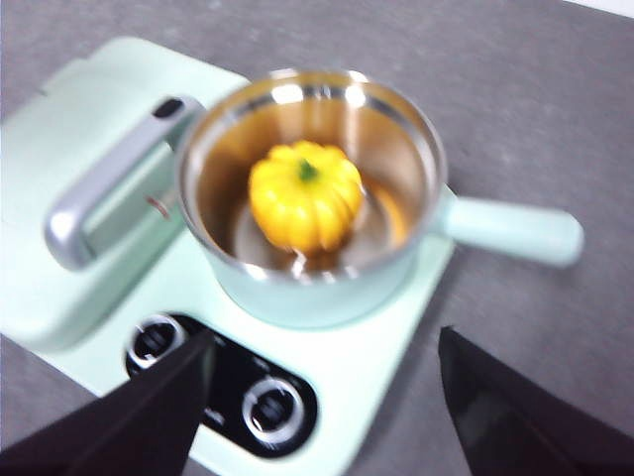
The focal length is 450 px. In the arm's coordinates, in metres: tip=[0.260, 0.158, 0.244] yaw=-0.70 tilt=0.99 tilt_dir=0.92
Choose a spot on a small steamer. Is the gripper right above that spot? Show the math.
Small steamer: at (306, 287)
Spot straight below the gripper: (347, 455)
Offset right in the image ≈ -0.017 m
Offset up in the image ≈ 0.065 m
Image right, in the arm's axes = (cos(yaw), sin(yaw)) = (cos(-0.70), sin(-0.70)) = (0.765, -0.644)
Image up, in the arm's axes = (-sin(yaw), cos(yaw)) = (0.644, 0.765)
Move = offset right × image right + offset up × image up = -0.017 × (0.765, -0.644) + 0.065 × (0.644, 0.765) = (0.029, 0.061) m
Target = tip + move = (0.260, 0.158) + (0.029, 0.061) = (0.289, 0.219) m
Length of the move = √(0.029² + 0.061²) = 0.068 m
Lined up (within 0.02 m)? 0.068 ≥ 0.02, so no
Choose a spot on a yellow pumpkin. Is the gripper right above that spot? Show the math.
Yellow pumpkin: at (304, 196)
Spot straight below the gripper: (347, 455)
Offset right in the image ≈ -0.023 m
Offset up in the image ≈ 0.142 m
Image right, in the arm's axes = (cos(yaw), sin(yaw)) = (cos(-0.70), sin(-0.70)) = (0.765, -0.644)
Image up, in the arm's axes = (-sin(yaw), cos(yaw)) = (0.644, 0.765)
Move = offset right × image right + offset up × image up = -0.023 × (0.765, -0.644) + 0.142 × (0.644, 0.765) = (0.074, 0.123) m
Target = tip + move = (0.260, 0.158) + (0.074, 0.123) = (0.334, 0.281) m
Length of the move = √(0.074² + 0.123²) = 0.144 m
Lined up (within 0.02 m)? 0.144 ≥ 0.02, so no
